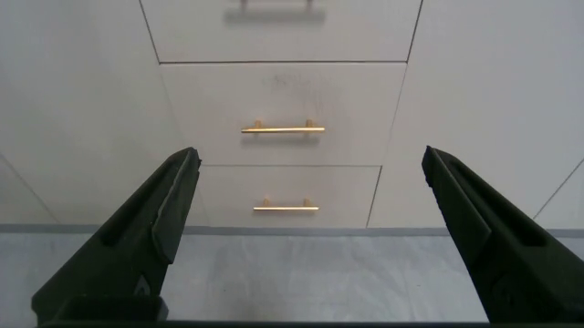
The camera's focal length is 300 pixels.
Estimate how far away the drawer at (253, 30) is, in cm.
43.1
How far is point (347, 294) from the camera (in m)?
0.702
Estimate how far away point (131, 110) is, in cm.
52.7
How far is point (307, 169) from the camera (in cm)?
59.9
